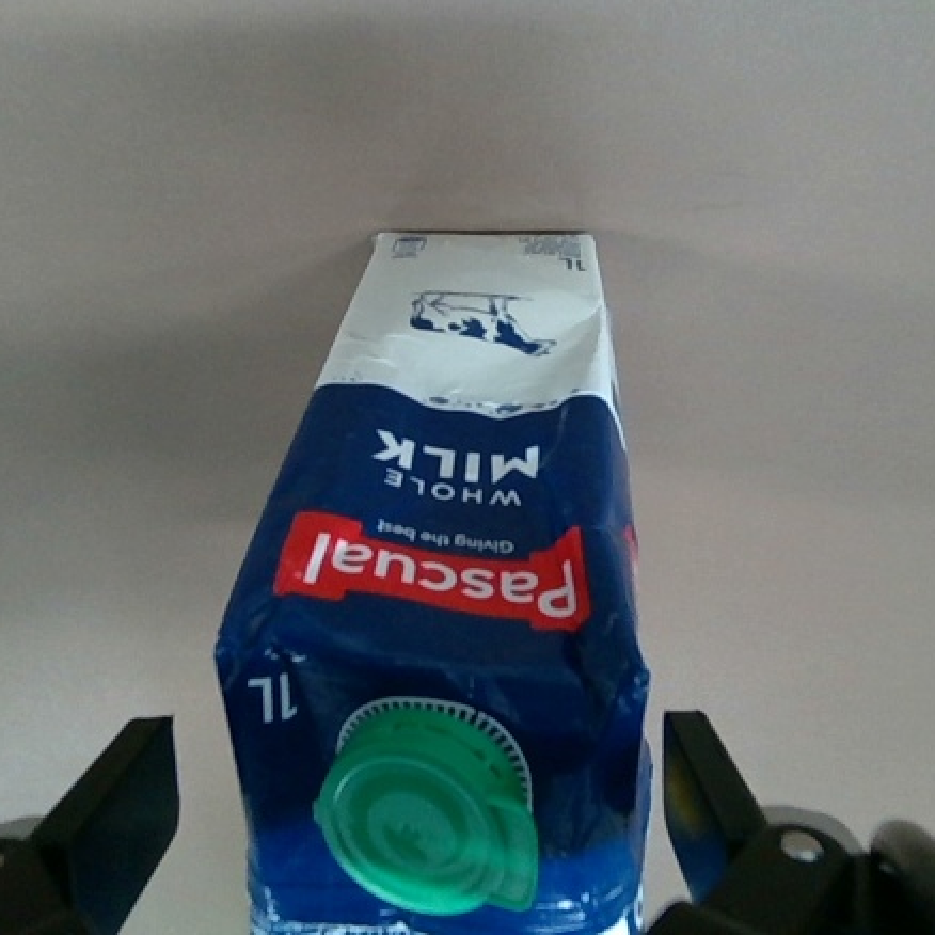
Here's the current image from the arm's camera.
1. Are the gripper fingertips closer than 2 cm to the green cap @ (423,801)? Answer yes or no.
No
